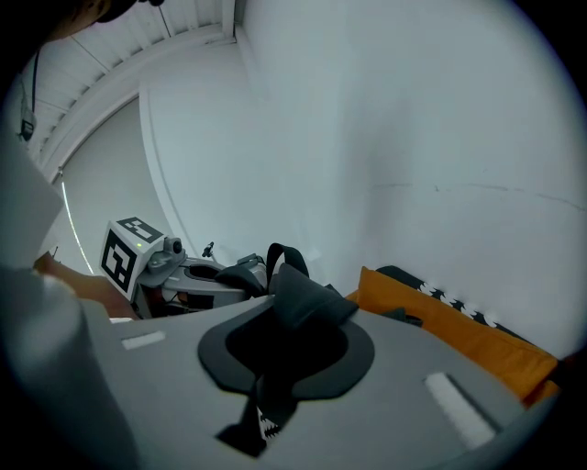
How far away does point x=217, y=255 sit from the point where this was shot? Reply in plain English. From the lens, point x=217, y=255 is about 1.131 m away.
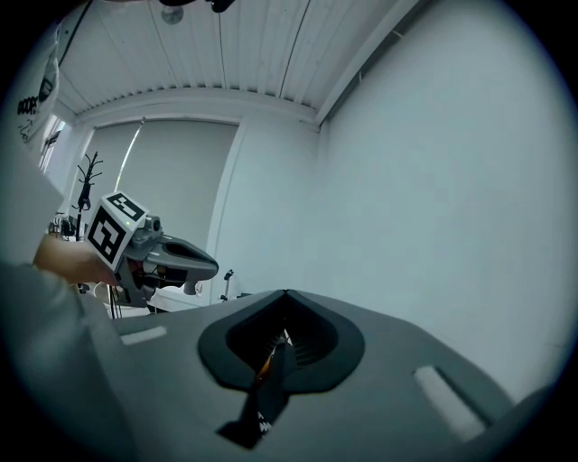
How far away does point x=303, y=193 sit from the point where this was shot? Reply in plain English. From the lens, point x=303, y=193 is about 1.553 m away.
